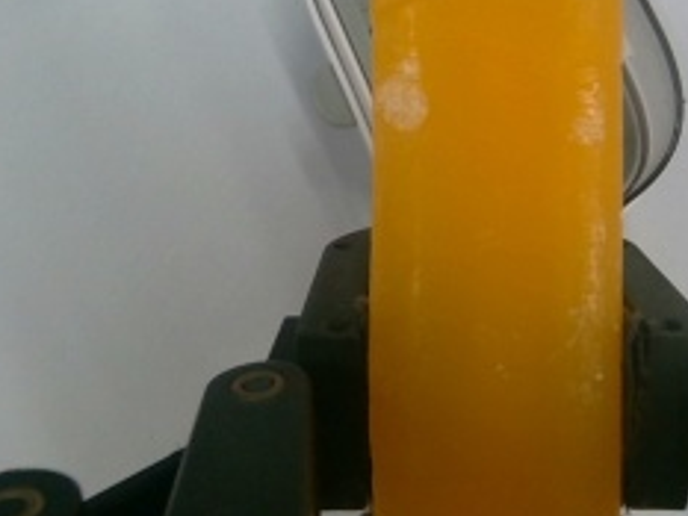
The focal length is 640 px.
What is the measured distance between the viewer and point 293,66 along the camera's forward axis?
23.4 centimetres

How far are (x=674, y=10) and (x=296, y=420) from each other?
0.235m

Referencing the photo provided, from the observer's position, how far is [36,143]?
0.236 m

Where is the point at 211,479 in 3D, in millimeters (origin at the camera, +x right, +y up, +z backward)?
(-12, -20, -59)

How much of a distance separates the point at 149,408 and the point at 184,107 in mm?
104

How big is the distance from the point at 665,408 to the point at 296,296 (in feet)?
0.531

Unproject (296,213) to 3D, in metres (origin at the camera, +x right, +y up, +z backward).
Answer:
(-0.016, 0.015, -0.227)

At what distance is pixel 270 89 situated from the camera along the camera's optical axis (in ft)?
0.764

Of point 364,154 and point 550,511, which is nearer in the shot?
point 550,511

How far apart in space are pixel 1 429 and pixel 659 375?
219mm

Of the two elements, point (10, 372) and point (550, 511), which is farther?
point (10, 372)

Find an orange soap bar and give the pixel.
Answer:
(497, 258)

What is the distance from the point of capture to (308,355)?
0.256 feet

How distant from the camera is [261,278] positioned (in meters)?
0.226

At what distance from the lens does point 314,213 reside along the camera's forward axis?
0.227m

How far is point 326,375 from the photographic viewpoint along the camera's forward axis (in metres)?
0.078

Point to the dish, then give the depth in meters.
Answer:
(651, 81), 0.160 meters

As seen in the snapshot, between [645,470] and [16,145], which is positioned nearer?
[645,470]

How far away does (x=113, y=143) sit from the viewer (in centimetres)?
23.4
